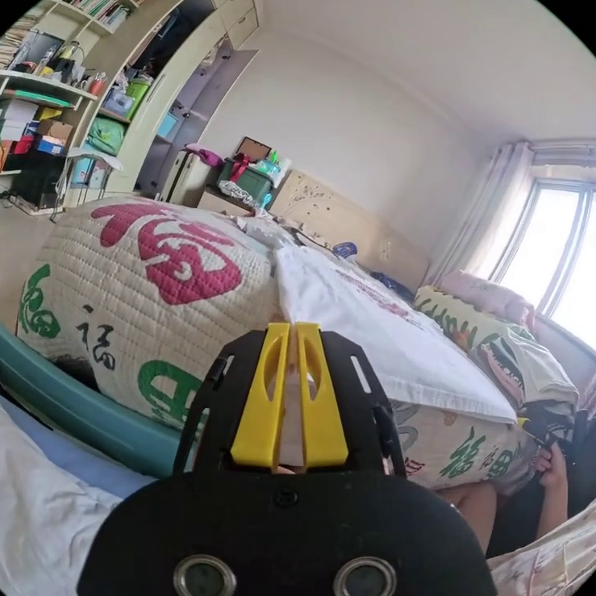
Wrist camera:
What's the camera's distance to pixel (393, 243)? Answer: 288.2 cm.
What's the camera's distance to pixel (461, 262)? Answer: 227.8 cm.
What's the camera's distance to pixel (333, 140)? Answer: 250.1 cm.
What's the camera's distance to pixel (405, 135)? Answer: 245.4 cm.
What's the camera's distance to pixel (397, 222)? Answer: 282.2 cm.
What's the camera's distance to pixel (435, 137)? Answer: 244.0 cm.
